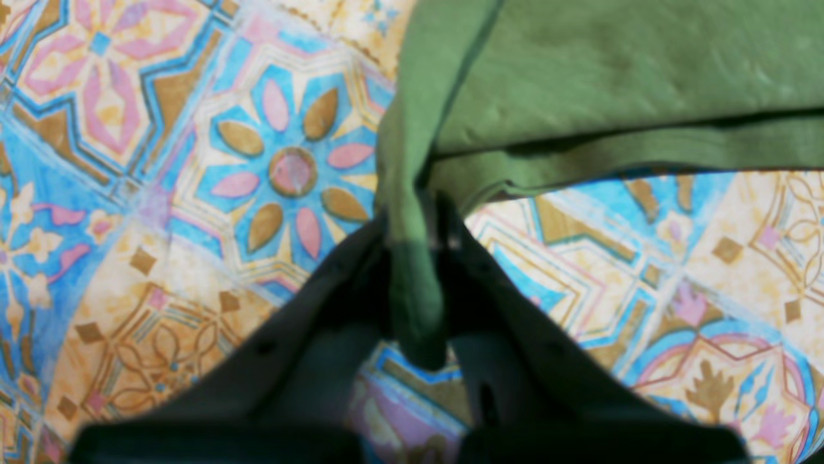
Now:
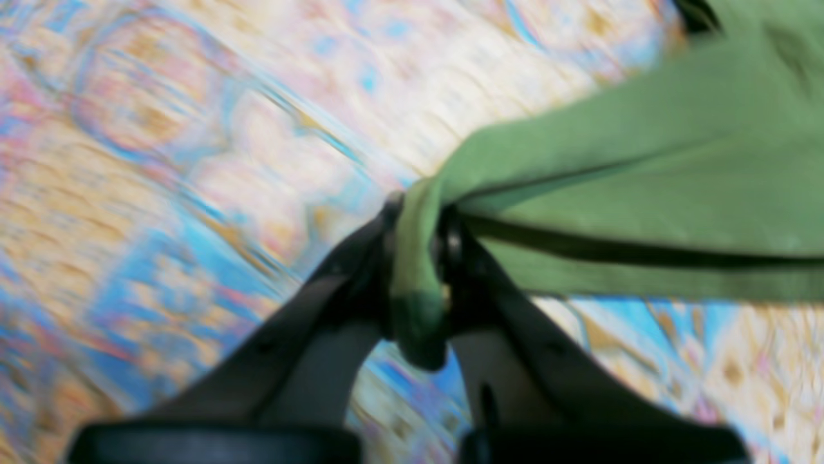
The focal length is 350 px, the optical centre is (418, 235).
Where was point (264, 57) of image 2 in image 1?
out of view
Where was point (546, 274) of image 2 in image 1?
[478, 137]
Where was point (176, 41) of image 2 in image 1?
out of view
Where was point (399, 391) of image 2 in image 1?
hidden
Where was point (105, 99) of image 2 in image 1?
out of view
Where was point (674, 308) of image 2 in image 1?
[654, 173]
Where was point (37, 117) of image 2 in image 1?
out of view
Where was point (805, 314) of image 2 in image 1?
[822, 169]
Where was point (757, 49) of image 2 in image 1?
out of view
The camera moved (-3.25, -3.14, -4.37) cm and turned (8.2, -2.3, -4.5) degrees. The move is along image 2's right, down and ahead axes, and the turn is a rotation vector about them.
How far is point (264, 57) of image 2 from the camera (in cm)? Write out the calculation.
Same point in image 1: out of view, so can't triangulate
Depth ≈ 19.4 cm
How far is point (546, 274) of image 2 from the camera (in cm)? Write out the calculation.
Same point in image 1: (478, 137)
Lens distortion: small
Corrected for the turn = (478, 137) rotated by (-8.2, 2.3, 4.5) degrees = (496, 194)
Parallax in y = 194 - 274 = -80 px
Pixels from centre = 194 - 235 = -41 px
Depth = (focal length · move down - pixels from centre · move ahead) / parallax = (350 · (-3.14) - (-41) · (-4.37)) / (-80) = (-1099 - 179.17) / (-80) = -1278.17 / (-80) = 16.0 cm
